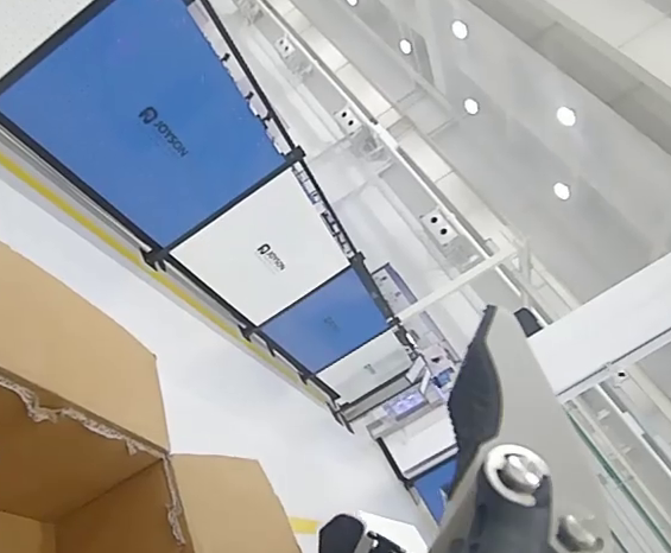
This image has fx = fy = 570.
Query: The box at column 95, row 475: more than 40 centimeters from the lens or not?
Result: Yes.
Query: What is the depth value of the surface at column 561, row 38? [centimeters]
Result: 871
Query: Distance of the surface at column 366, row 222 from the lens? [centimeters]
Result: 944
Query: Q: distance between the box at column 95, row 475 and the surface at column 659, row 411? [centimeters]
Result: 1052
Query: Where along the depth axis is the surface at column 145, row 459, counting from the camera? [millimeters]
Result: 537
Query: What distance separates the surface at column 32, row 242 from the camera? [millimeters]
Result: 2218
